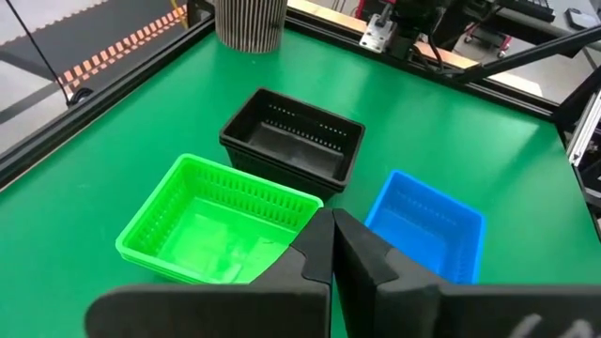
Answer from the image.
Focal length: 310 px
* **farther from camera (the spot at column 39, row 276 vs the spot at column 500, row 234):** the spot at column 500, row 234
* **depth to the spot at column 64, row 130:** 369 mm
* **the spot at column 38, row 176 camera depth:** 339 mm
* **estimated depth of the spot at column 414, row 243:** 367 mm
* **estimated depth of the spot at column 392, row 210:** 388 mm
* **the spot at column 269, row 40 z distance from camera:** 574 mm
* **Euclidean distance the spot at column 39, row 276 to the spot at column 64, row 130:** 181 mm
